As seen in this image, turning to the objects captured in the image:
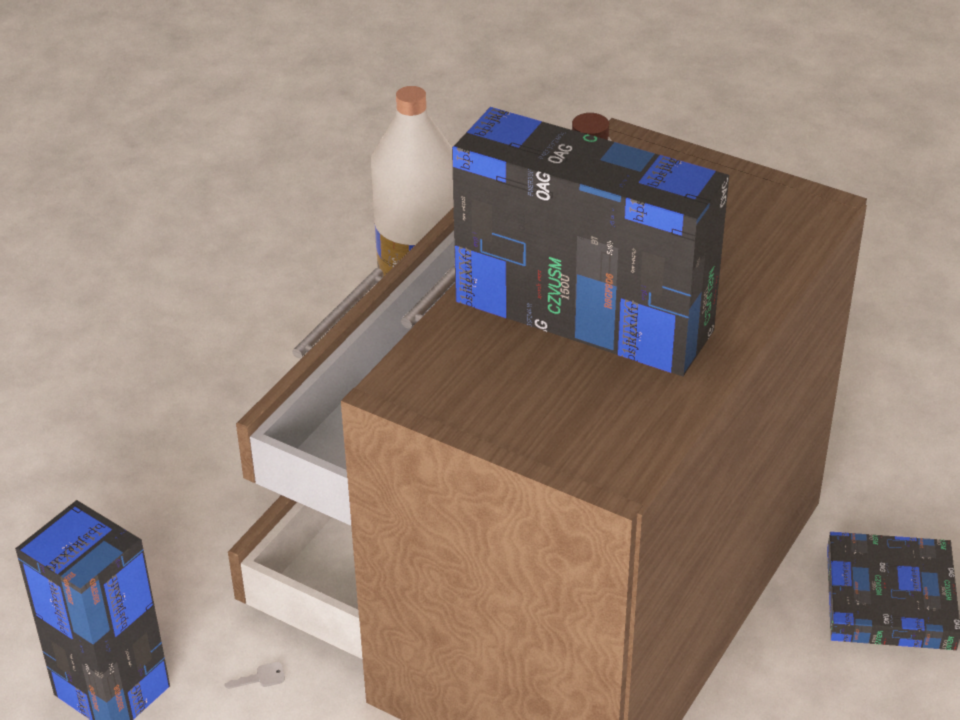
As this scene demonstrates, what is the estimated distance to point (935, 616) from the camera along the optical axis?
1.674 metres

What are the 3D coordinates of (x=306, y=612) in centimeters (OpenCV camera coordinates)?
(-15.8, 22.9, 165.8)

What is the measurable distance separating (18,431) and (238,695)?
1.434 ft

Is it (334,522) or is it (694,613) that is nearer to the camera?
(694,613)

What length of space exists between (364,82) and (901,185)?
2.317 ft

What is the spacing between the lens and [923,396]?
76.16 inches

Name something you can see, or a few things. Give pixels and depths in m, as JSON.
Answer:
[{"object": "key", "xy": [262, 676], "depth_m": 1.659}]

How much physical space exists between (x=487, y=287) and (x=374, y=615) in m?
0.305

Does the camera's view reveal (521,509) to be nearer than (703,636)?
Yes

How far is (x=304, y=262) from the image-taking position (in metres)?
2.117

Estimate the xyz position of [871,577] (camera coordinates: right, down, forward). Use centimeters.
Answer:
(36.7, 20.4, 171.0)

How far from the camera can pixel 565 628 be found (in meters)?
1.415

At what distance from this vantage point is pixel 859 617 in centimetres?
167.4

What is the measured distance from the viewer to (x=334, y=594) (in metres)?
1.709

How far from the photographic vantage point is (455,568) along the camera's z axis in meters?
1.445

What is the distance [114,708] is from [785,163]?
1.105 metres

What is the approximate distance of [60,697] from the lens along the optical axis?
164.2 centimetres

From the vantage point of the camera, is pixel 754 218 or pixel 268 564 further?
pixel 268 564
